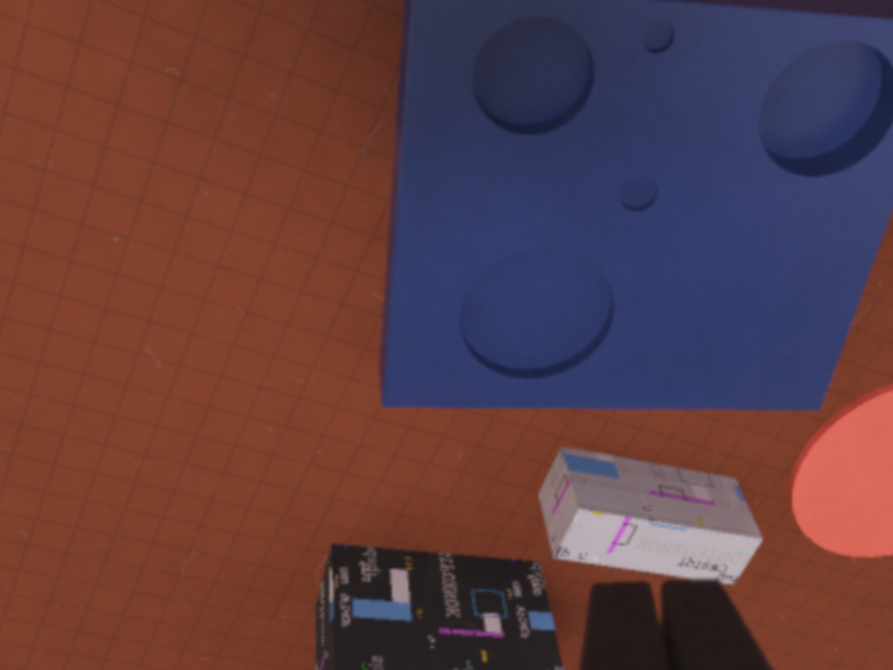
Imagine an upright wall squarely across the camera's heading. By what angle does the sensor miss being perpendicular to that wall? About 35°
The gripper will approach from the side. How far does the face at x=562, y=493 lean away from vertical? About 0°
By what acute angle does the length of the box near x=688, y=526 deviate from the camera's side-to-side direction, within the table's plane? About 18°
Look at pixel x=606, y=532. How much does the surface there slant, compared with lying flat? About 0°
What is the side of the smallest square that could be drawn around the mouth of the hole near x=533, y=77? About 3.6 centimeters
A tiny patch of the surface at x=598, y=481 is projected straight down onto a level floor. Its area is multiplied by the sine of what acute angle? About 0°
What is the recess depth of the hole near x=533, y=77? About 0.8 centimeters
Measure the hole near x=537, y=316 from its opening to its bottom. About 0.6 centimeters
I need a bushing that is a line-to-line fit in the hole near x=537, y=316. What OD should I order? About 5.3 centimeters
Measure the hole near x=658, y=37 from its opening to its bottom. About 0.3 centimeters
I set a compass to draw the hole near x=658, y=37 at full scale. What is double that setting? About 1.0 centimeters
